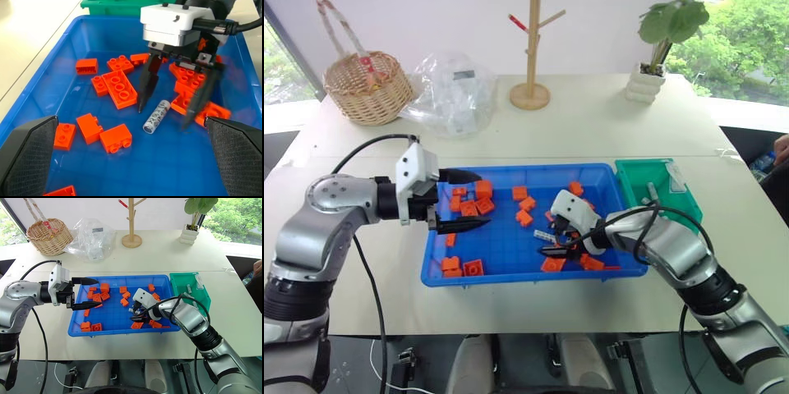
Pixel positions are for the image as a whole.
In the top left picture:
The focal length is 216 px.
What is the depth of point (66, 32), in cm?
29.0
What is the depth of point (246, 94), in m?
0.20
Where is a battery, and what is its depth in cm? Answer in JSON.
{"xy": [156, 116], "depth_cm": 23.3}
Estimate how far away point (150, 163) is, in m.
0.21
